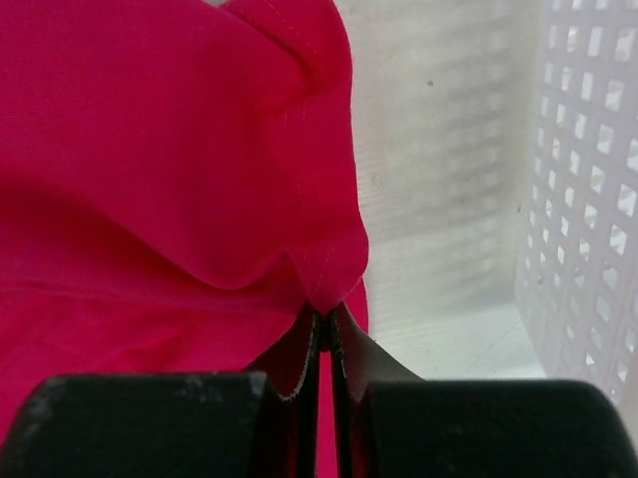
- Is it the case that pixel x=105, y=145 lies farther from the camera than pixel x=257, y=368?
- yes
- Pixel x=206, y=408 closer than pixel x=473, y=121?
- yes
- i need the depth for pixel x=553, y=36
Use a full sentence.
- Judging by eye, pixel x=553, y=36 is 14.0 centimetres from the camera.
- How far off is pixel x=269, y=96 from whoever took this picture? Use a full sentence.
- The camera's distance to pixel x=269, y=96 comes out to 13.7 centimetres.
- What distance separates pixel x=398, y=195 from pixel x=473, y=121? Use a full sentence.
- The estimated distance from pixel x=473, y=121 to pixel x=398, y=195 is 4.0 centimetres.
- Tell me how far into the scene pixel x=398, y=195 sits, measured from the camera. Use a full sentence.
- Pixel x=398, y=195 appears at a camera distance of 16.6 centimetres.
